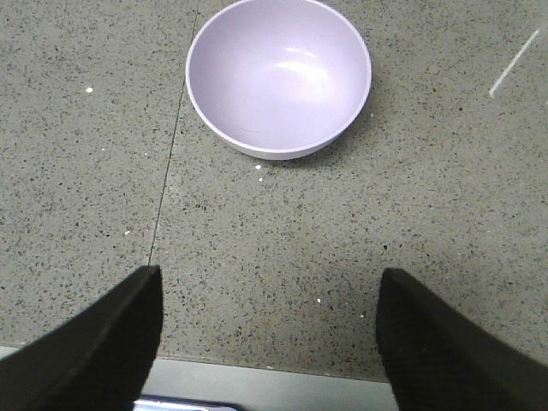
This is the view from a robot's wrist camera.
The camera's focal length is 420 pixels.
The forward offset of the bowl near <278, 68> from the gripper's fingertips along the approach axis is 27.0 cm.
